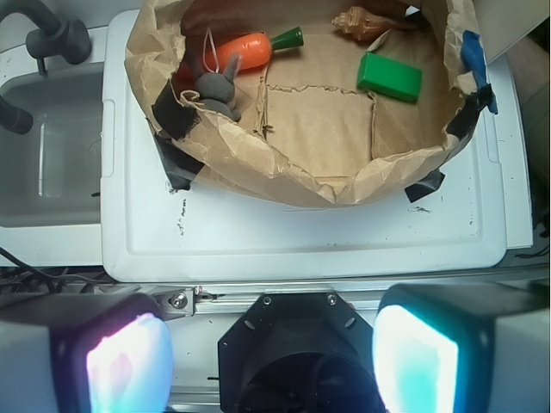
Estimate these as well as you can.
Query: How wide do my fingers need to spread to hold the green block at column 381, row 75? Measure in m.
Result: 0.034 metres, roughly.
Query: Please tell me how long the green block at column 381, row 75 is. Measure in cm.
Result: 6.4 centimetres, roughly.
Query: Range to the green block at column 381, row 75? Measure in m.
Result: It's roughly 0.272 metres from the lens.
